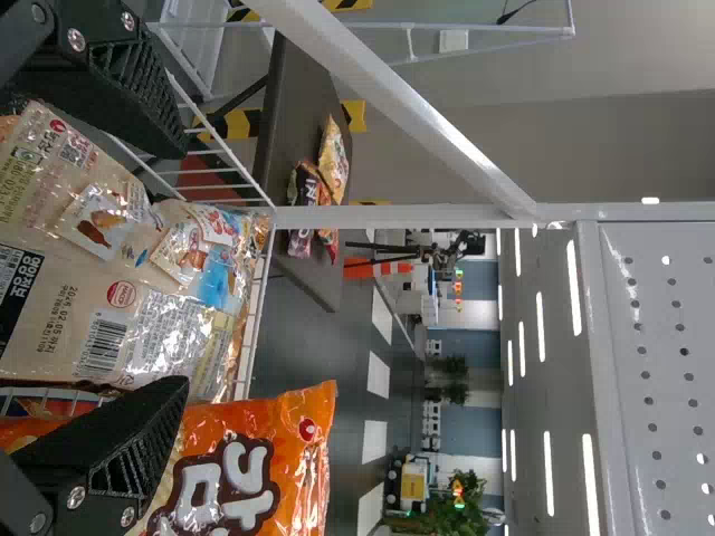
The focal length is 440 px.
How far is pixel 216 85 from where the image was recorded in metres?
2.032

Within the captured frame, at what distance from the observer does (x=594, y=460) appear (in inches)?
10.82

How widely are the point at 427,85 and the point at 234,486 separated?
1.867 m

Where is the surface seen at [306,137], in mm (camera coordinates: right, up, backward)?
(-163, 373, -1285)

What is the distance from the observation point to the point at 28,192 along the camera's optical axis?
215 millimetres

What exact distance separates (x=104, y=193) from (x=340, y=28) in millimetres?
159

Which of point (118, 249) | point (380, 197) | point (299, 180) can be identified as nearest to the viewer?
point (118, 249)

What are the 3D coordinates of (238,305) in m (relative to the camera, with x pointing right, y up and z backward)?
(-0.092, -0.030, -0.326)

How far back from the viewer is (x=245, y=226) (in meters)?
0.341

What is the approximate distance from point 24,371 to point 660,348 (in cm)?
36.8

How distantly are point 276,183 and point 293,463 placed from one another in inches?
34.62

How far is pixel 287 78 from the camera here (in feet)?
3.770

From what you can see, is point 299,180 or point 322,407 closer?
point 322,407

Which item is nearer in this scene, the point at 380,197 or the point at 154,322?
the point at 154,322

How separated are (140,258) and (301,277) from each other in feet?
3.308

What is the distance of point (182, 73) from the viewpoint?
186.1 cm

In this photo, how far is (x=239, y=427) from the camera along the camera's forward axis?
26.3 cm

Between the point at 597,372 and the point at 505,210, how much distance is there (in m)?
0.127

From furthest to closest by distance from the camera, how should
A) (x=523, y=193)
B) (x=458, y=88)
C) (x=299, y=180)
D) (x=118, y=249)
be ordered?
(x=458, y=88)
(x=299, y=180)
(x=523, y=193)
(x=118, y=249)

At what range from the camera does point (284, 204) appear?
43.88 inches

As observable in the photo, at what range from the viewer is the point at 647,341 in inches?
11.39

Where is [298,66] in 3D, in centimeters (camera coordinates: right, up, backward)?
(-18.0, 56.5, -124.1)
